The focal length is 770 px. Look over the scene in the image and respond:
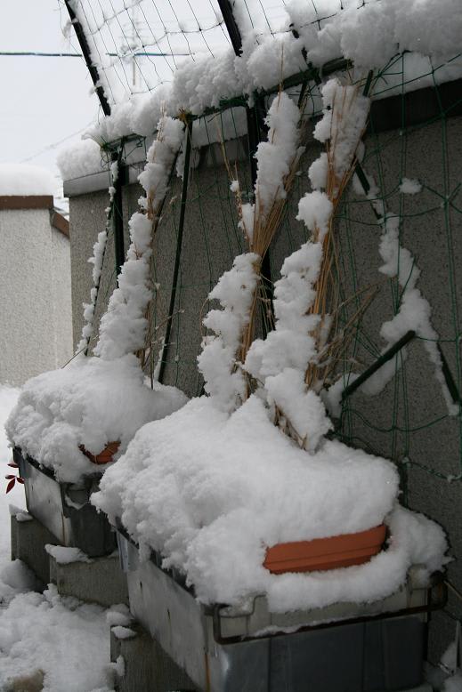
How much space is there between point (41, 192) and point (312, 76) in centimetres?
575

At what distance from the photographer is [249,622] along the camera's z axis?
1785 millimetres

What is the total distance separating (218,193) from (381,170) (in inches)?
42.1

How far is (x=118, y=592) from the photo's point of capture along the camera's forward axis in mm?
3193

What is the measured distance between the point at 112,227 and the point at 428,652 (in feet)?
8.95

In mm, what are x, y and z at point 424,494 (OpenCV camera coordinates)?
(564, 435, 2240)

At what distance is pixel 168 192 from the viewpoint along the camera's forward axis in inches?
141

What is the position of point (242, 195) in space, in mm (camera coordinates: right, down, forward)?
(46, -596, 3033)

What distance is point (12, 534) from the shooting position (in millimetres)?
3877

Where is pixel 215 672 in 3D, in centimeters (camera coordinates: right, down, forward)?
(-4, 79, 186)

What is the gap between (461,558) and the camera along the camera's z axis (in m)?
2.11

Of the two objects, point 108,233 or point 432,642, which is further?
point 108,233

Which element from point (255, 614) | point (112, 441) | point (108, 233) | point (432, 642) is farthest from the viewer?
point (108, 233)

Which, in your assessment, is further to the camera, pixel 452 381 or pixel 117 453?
pixel 117 453

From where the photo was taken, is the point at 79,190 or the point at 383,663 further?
the point at 79,190

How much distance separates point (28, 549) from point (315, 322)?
220 centimetres

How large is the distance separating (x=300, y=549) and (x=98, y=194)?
3045mm

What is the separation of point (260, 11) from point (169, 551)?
189 cm

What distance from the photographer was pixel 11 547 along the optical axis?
4016mm

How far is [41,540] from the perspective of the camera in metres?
3.73

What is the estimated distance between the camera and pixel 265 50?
2594 millimetres

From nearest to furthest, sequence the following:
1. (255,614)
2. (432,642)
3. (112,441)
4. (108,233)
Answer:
(255,614) < (432,642) < (112,441) < (108,233)

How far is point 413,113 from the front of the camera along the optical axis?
7.07 feet
